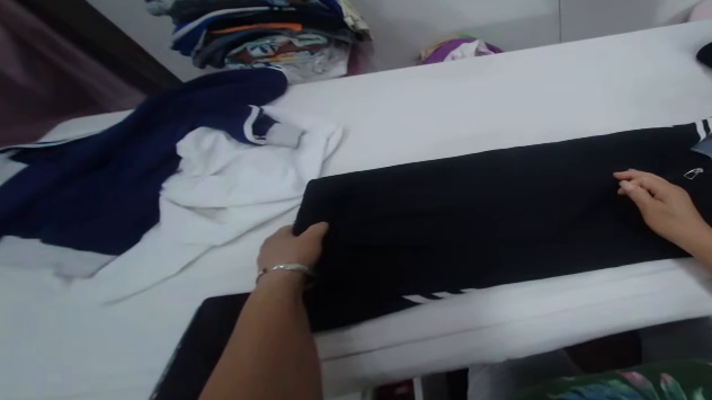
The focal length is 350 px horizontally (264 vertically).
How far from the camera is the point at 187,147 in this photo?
2.371 ft

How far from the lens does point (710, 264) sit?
0.265 metres

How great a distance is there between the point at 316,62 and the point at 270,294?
37.54 inches

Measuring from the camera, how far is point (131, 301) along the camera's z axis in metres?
0.668

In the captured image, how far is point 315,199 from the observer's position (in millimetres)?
590

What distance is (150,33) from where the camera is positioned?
4.926 feet

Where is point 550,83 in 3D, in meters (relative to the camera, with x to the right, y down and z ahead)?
(0.389, -0.331, 0.637)

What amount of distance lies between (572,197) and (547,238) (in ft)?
0.266

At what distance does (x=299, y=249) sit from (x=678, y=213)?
0.451 metres

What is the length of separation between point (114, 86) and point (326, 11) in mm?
1181

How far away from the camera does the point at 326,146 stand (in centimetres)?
71.6

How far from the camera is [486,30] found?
123.1 centimetres

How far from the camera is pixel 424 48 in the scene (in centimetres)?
130.4

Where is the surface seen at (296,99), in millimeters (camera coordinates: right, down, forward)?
(-123, -300, 882)

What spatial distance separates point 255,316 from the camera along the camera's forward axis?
0.432 meters

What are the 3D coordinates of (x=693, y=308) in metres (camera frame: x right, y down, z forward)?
(0.341, 0.165, 0.286)

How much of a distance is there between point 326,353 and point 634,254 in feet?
1.235

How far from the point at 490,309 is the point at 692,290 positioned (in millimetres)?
228
